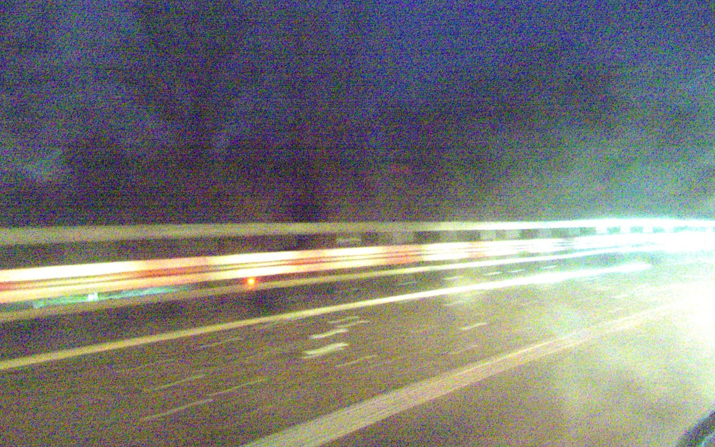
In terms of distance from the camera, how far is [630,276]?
1061 cm

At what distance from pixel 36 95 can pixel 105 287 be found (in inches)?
856

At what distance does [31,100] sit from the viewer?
745 inches

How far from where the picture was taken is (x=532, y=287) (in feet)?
29.1

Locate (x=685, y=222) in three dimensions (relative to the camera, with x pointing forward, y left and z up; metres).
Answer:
(15.53, -10.80, 0.06)

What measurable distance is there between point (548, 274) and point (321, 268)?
228 inches

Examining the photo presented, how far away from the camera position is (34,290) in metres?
4.52

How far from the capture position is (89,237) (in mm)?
5076

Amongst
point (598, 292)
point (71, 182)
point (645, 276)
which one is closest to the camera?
point (598, 292)

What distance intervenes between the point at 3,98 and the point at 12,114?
280 cm

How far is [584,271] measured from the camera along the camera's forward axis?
36.2 feet

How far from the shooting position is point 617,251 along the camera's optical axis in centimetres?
1406

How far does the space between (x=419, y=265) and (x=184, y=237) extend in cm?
457

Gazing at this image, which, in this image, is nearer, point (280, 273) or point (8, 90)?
point (280, 273)

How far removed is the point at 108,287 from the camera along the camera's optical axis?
16.3ft

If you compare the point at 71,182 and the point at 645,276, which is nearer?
the point at 645,276

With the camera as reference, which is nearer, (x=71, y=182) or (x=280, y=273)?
(x=280, y=273)

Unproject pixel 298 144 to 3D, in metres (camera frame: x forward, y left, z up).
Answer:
(33.60, 4.42, 5.73)

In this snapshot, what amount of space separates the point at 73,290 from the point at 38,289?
12.6 inches

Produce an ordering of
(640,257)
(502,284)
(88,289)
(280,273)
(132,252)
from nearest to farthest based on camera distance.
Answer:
(88,289)
(132,252)
(280,273)
(502,284)
(640,257)

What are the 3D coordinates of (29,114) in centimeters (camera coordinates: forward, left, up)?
(2064, 1554, 494)

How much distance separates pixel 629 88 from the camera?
2393 cm

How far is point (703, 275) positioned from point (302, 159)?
23889 mm
